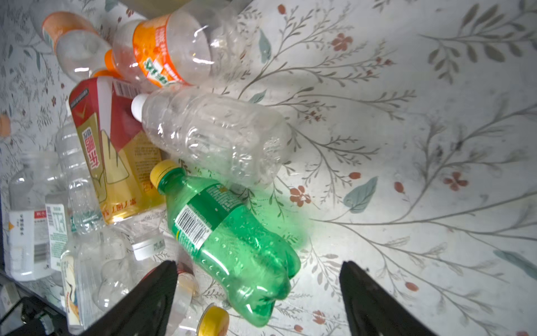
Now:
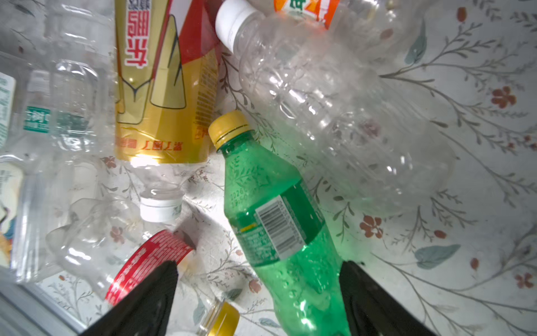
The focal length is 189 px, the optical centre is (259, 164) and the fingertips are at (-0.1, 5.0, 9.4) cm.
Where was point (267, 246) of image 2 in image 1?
[189, 243]
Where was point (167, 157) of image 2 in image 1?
[128, 211]
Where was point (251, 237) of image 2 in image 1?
[181, 241]
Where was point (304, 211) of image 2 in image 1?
[209, 208]
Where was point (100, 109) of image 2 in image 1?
[95, 200]
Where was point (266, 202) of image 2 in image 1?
[179, 213]
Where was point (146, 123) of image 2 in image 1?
[110, 196]
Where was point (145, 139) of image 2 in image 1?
[112, 206]
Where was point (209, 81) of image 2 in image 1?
[144, 151]
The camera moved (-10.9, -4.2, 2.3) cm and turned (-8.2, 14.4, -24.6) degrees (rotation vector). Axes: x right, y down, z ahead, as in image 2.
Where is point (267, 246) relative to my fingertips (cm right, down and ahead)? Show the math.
Match in image 1: (189, 243)
Lens distortion: small
Without the rotation = (189, 243) rotated by (8.2, -14.4, 24.6) degrees = (108, 173)
Parallax in x = 108 − 267 = -159 px
Pixels from centre = 108 − 259 = -151 px
Depth = (focal length × move right − pixels from centre × move ahead) / parallax = (189 × (-10.9) − (-151) × 2.3) / (-159) = (-2060.1 − (-347.3)) / (-159) = -1712.8 / (-159) = 10.8 cm
Right of the camera ≈ 0.5 cm
Down from the camera ≈ 4.4 cm
From the fingertips = (right, down, depth) − fingertips = (0.5, 4.4, 10.8) − (-0.1, 5.0, 9.4) = (0.6, -0.6, 1.4) cm
Between the fingers? maybe
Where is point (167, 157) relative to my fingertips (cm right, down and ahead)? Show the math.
Match in image 1: (128, 211)
Lens distortion: small
Without the rotation = (128, 211) rotated by (8.2, -14.4, 24.6) degrees = (38, 107)
Parallax in x = 38 − 167 = -129 px
Pixels from centre = 38 − 259 = -221 px
Depth = (focal length × move right − pixels from centre × move ahead) / parallax = (189 × (-10.9) − (-221) × 2.3) / (-129) = (-2060.1 − (-508.3)) / (-129) = -1551.8 / (-129) = 12.0 cm
Right of the camera = (x − centre x) × depth / focal length = (167 − 259) × 12.0 / 189 = -5.8 cm
Down from the camera = (y − centre y) × depth / focal length = (157 − 164) × 12.0 / 189 = -0.4 cm
From the fingertips = (right, down, depth) − fingertips = (-5.8, -0.4, 12.0) − (-0.1, 5.0, 9.4) = (-5.7, -5.4, 2.6) cm
Between the fingers? no
